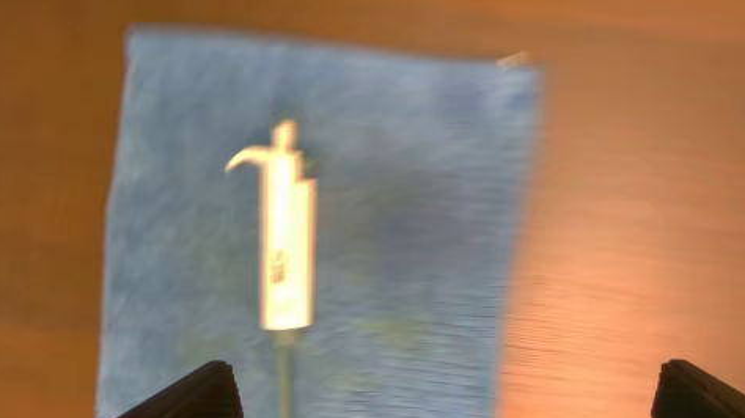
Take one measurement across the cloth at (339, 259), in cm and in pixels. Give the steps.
Actual span: about 28.8 cm
Edges: (107, 233), (507, 278)
Span in the image = sqrt((507 - 107)^2 + (278 - 233)^2) = 403 px
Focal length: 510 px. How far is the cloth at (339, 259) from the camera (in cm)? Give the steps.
Distance = focal length * actual span / span in the image = 510 * 28.8 / 403 = 36.4 cm
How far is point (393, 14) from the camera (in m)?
0.36
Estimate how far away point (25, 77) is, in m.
0.36
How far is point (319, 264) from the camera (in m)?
0.36
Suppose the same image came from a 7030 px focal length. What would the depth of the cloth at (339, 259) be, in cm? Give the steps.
Distance = focal length * actual span / span in the image = 7030 * 28.8 / 403 = 502.4 cm
